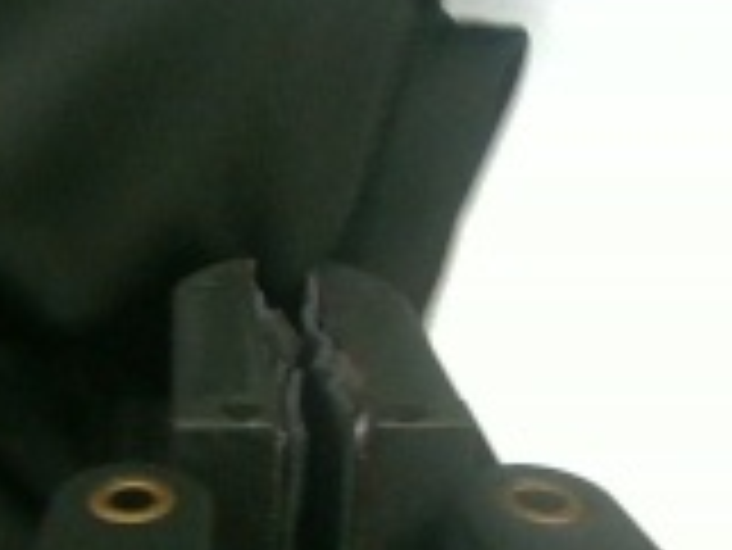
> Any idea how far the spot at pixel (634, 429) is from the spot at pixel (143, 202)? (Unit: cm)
8.4
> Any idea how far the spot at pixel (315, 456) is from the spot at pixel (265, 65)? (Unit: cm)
8.7
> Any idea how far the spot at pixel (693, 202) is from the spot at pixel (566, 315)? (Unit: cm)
3.2
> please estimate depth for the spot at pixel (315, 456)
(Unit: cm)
8.6
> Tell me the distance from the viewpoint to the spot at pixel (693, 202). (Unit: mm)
183
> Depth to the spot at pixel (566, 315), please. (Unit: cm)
17.1
